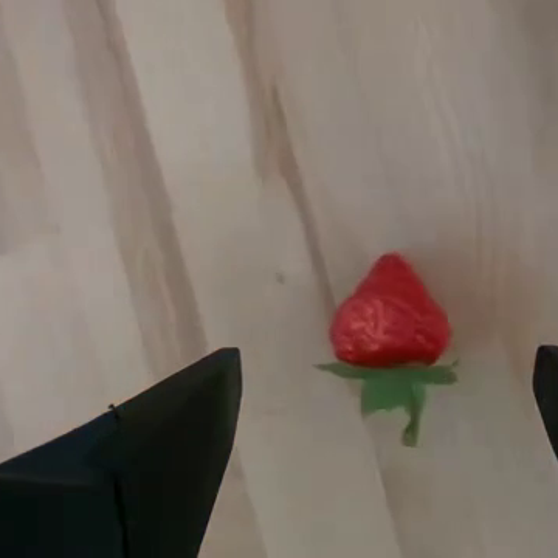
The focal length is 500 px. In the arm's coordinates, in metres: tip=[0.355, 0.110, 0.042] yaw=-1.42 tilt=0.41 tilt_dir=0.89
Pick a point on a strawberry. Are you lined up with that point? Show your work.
Strawberry: pixel (389, 316)
Spot straight below the gripper: (399, 351)
Gap right in the picture ≈ -0.003 m
Gap up in the picture ≈ 0.009 m
Picture right, in the arm's axes = (cos(yaw), sin(yaw)) = (cos(-1.42), sin(-1.42)) = (0.150, -0.989)
Picture up, in the arm's axes = (-sin(yaw), cos(yaw)) = (0.989, 0.150)
Move = gap right × picture right + gap up × picture up = -0.003 × (0.150, -0.989) + 0.009 × (0.989, 0.150) = (0.008, 0.004) m
Goal = tip + move = (0.355, 0.110) + (0.008, 0.004) = (0.363, 0.114) m
Distance to move = √(0.008² + 0.004²) = 0.009 m
Lined up (within 0.02 m)? 0.009 < 0.02, so yes
